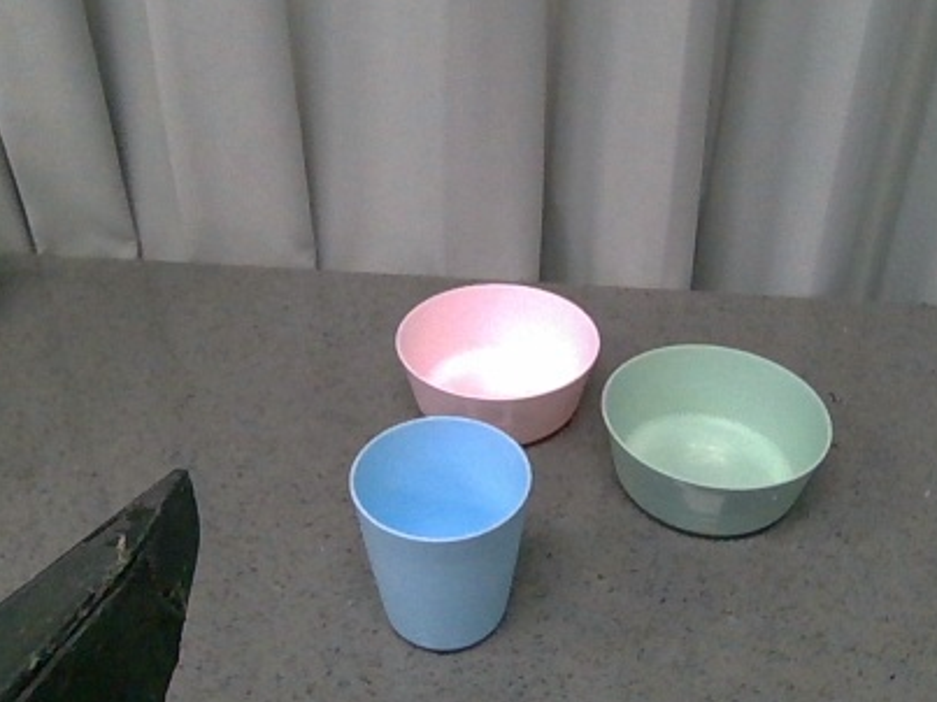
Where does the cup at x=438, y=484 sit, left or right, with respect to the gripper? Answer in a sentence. Relative to my fingers, the cup at x=438, y=484 is on my left.
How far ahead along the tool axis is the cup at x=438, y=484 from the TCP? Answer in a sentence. The forward offset of the cup at x=438, y=484 from the gripper's fingertips along the gripper's axis is 26 cm.
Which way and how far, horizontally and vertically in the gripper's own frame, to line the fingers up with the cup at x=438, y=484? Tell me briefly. Shift 3 cm to the left and 23 cm down.
